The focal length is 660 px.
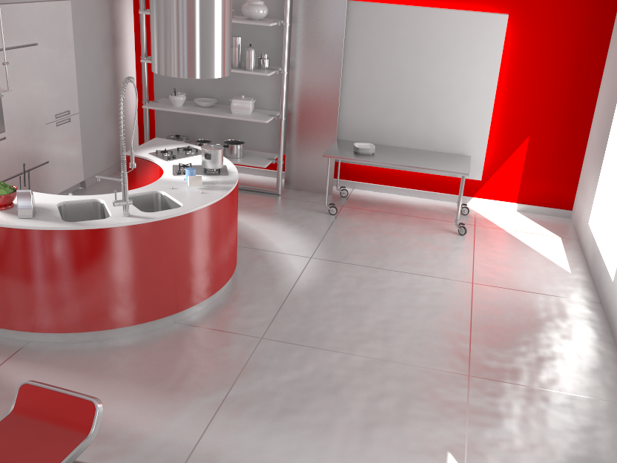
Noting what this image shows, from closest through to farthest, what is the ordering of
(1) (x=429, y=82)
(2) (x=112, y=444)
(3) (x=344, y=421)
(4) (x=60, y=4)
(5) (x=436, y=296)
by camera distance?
(2) (x=112, y=444), (3) (x=344, y=421), (5) (x=436, y=296), (4) (x=60, y=4), (1) (x=429, y=82)

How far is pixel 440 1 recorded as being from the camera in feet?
23.5

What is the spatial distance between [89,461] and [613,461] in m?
2.97

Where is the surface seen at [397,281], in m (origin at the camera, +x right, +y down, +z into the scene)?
(0.79, 0.44, 5.81)

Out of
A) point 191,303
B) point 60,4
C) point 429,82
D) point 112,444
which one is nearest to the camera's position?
point 112,444

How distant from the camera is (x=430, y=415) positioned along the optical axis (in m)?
4.10

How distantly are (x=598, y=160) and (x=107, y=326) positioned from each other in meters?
4.95

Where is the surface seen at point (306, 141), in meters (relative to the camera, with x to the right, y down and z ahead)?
(-0.02, -1.06, 7.71)

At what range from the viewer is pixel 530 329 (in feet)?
16.9

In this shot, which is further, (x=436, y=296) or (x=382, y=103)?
(x=382, y=103)

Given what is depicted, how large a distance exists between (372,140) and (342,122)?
1.31 ft

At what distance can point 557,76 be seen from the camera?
712 centimetres

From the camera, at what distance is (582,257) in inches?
258

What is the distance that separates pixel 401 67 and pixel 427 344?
354cm

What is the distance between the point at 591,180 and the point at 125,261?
4837 millimetres

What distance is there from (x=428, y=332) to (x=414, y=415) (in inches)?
40.9

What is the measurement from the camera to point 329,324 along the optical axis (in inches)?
199

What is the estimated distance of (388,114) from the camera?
7.43 metres

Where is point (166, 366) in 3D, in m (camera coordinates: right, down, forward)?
(-0.95, 0.90, 4.44)

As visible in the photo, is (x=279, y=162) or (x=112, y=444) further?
(x=279, y=162)

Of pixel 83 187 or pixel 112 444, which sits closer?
pixel 112 444

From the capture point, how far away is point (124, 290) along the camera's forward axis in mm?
4582

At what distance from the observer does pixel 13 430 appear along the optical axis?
8.83 ft
